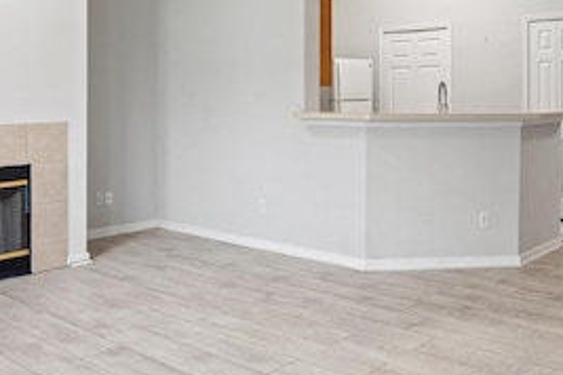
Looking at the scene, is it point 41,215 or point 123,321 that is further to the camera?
point 41,215

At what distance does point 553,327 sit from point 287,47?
2814 millimetres

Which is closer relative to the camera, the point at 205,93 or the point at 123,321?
the point at 123,321

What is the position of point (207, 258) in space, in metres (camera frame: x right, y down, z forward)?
(-0.55, 0.53, 5.49)

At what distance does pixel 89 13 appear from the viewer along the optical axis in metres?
6.09

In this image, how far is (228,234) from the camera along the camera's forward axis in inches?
237

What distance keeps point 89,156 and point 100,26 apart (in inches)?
46.1

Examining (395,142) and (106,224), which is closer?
(395,142)

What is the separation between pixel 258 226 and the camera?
5.77 m

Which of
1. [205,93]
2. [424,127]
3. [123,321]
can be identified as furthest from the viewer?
[205,93]

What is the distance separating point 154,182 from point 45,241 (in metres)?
1.46

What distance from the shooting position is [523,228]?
16.4 feet

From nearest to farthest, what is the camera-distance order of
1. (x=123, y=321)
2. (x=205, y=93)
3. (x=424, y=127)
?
(x=123, y=321)
(x=424, y=127)
(x=205, y=93)

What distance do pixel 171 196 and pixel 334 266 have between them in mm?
2017

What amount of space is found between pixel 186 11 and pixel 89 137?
4.65ft

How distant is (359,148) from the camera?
497 cm

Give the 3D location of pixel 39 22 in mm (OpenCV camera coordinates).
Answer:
(-1760, -1226, 5044)

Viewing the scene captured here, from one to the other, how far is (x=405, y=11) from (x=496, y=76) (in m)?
1.38

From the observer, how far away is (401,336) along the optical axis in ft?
12.1

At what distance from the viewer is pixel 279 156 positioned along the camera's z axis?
5499 mm

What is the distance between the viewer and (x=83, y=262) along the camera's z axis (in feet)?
17.9

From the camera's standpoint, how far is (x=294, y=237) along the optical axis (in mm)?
5514

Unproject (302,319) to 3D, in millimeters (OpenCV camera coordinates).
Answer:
(136, 738, 4028)
